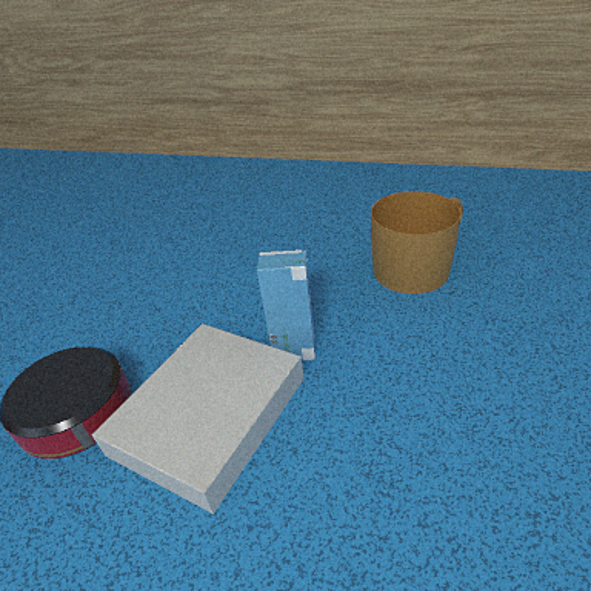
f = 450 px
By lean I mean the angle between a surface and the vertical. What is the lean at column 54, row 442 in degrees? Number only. 1
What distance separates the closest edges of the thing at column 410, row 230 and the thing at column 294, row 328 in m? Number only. 0.10
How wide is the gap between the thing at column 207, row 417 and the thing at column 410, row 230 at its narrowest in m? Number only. 0.14
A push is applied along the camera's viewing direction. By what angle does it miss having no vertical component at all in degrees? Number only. 39
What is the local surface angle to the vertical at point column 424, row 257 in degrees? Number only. 2
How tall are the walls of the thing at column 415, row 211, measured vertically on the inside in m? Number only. 0.06
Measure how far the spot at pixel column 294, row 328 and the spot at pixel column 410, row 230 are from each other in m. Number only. 0.20
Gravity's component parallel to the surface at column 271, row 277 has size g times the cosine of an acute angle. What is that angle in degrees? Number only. 1
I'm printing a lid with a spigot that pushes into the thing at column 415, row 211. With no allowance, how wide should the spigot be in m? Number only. 0.08
